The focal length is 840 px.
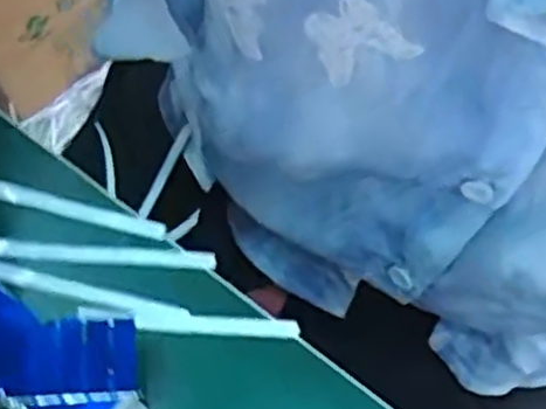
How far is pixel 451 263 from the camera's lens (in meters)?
0.348

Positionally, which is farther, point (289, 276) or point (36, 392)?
point (289, 276)

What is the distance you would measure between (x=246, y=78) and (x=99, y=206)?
7.6 cm

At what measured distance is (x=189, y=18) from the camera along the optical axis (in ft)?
0.896

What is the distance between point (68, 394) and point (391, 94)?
0.467 ft

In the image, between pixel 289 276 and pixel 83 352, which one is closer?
pixel 83 352

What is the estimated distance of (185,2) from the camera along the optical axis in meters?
0.269

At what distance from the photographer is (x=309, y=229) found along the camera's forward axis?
370mm

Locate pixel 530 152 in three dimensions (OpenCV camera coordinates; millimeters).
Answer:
(91, -19, 300)

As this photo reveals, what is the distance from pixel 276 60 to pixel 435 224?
0.374 feet

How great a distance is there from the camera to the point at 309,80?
27.1 centimetres

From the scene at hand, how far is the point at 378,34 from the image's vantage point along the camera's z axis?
251 millimetres

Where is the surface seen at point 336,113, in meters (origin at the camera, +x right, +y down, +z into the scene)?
(0.021, -0.030, 0.282)

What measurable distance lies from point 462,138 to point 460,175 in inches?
1.13

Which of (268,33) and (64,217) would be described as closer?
(268,33)

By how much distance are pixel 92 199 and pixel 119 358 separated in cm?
6.7

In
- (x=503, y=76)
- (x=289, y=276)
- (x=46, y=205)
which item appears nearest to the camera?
(x=503, y=76)

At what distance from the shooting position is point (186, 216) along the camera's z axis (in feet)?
1.620

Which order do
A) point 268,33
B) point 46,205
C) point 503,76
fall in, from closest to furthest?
point 268,33
point 503,76
point 46,205

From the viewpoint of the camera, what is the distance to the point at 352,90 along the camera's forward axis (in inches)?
10.72

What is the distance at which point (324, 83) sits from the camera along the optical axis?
0.889ft

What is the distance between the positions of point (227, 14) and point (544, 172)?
13.1 cm

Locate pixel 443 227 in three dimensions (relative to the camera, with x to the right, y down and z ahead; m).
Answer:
(0.069, 0.009, 0.340)
